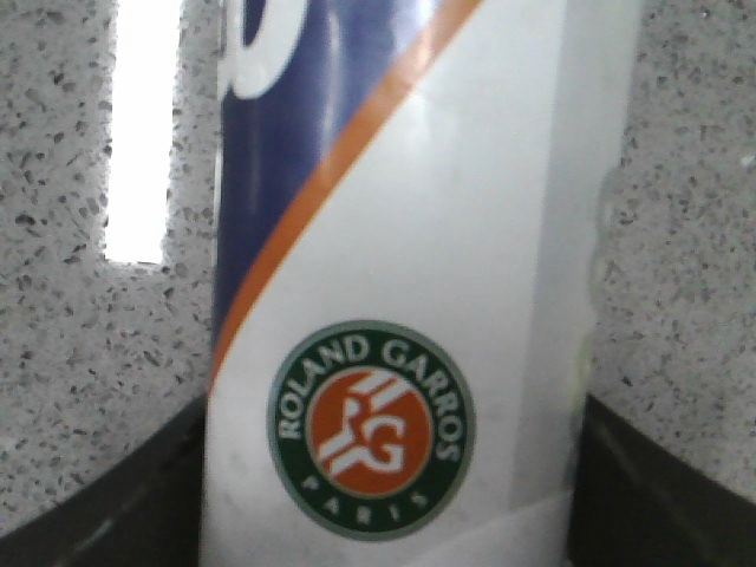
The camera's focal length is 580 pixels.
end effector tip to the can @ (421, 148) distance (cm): 7
